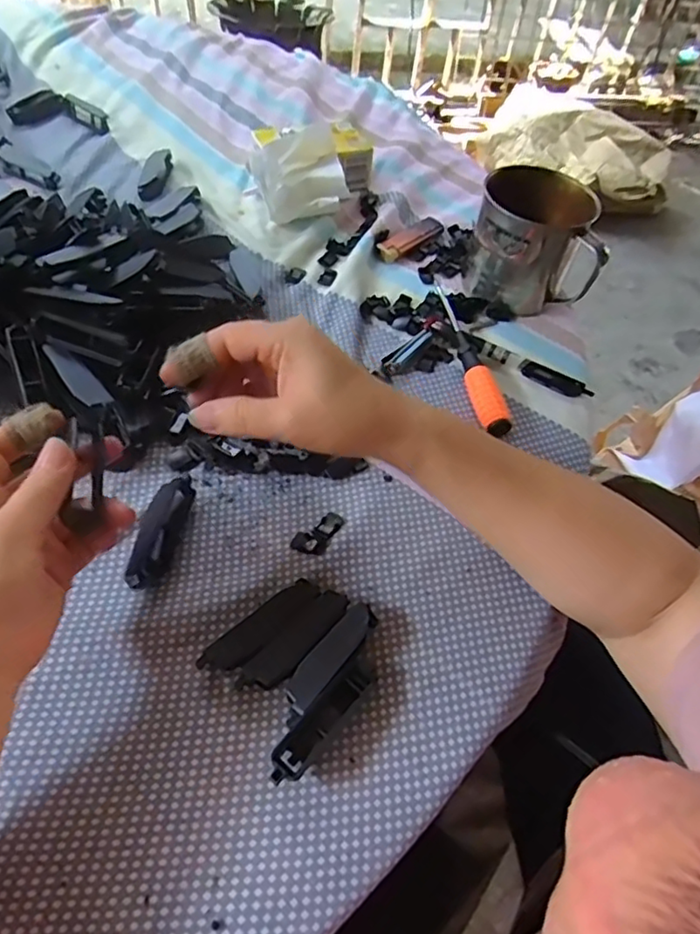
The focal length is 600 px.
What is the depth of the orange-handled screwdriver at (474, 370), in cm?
47.1
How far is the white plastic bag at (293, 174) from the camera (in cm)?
55.8
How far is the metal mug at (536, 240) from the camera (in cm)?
50.3
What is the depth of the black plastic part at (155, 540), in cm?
36.2
